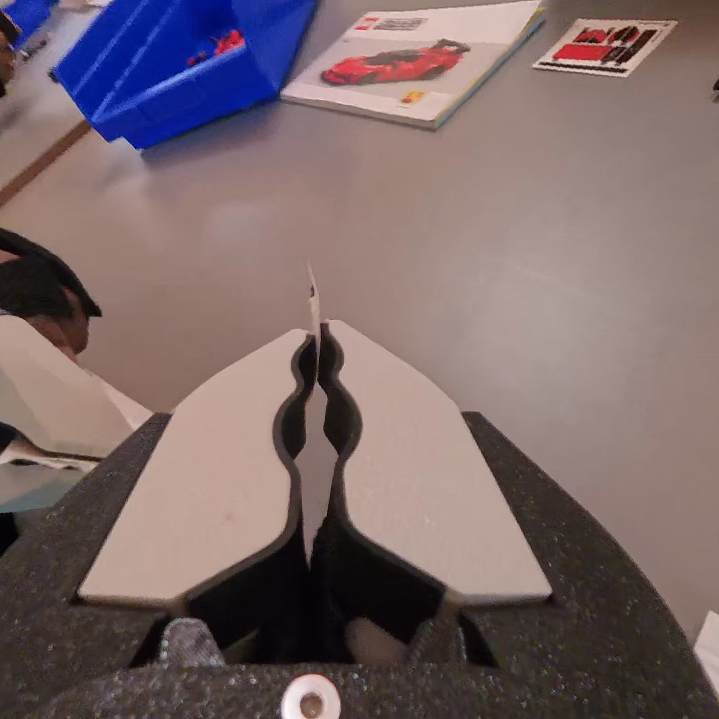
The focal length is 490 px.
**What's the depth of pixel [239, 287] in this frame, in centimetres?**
33.7 cm

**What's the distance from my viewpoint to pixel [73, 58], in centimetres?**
48.1 cm

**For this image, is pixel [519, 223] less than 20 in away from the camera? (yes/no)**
yes

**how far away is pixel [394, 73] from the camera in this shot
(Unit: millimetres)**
411 mm

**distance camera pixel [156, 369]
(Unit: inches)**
12.6 in

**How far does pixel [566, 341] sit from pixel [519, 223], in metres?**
0.082 m

